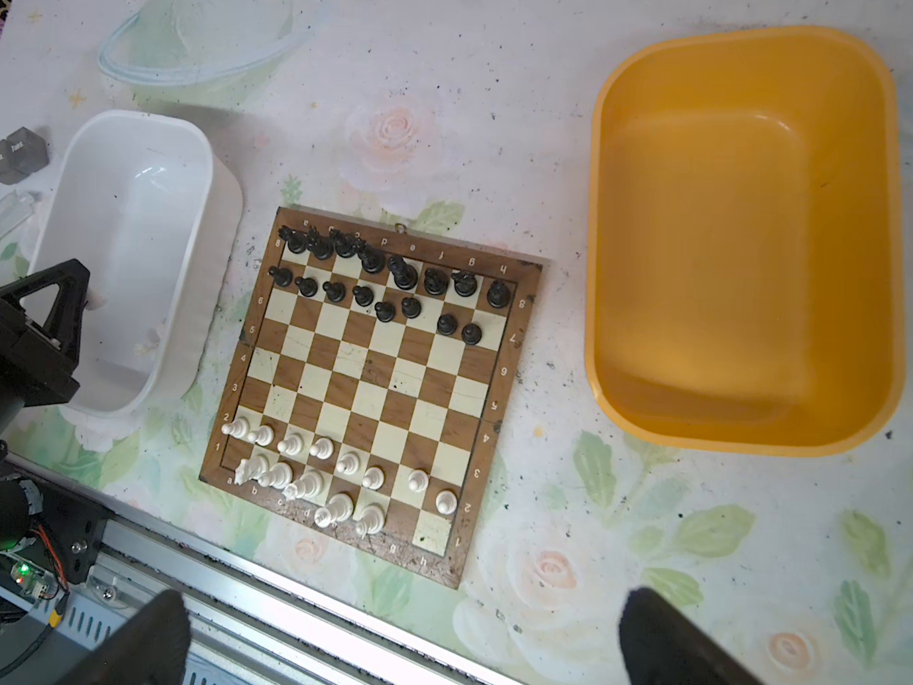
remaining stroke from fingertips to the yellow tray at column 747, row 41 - 272 mm
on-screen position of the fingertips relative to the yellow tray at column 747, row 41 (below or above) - Below
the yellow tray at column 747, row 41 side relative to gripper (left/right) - Right
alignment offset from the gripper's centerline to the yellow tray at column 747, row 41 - Right by 220 mm; up by 129 mm
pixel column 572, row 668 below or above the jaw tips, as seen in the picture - Below
